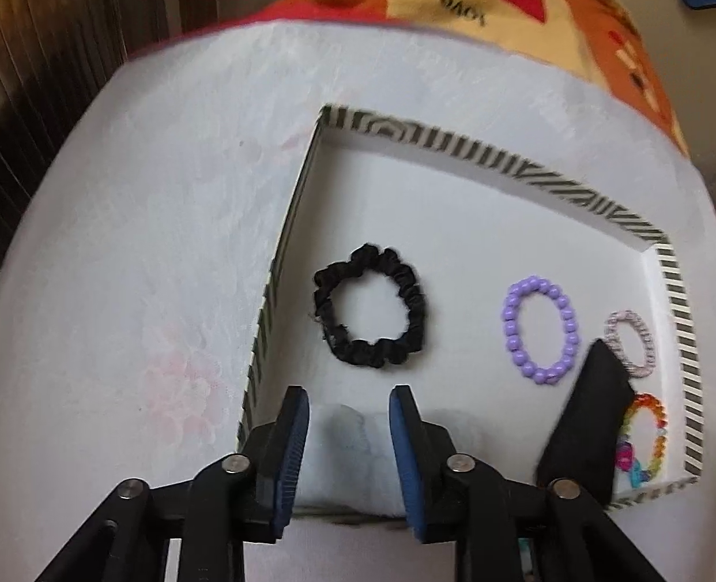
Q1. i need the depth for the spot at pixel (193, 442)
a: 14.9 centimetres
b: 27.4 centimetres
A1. a

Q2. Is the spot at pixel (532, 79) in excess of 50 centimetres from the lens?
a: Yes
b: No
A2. b

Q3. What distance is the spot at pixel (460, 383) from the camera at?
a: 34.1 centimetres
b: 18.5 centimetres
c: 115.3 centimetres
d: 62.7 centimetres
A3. b

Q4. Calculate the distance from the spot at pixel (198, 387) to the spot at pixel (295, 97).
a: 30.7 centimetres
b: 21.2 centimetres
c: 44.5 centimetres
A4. b

